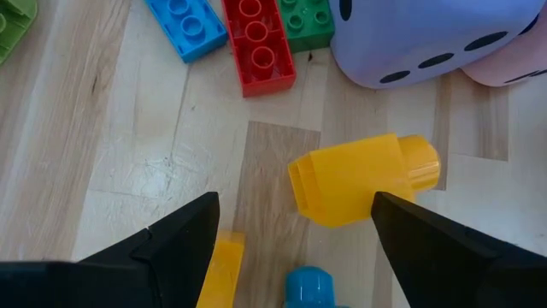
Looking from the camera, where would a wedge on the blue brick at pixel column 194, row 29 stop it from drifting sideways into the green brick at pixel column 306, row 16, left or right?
right
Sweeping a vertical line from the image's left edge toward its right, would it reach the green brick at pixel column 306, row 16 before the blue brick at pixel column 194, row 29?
no
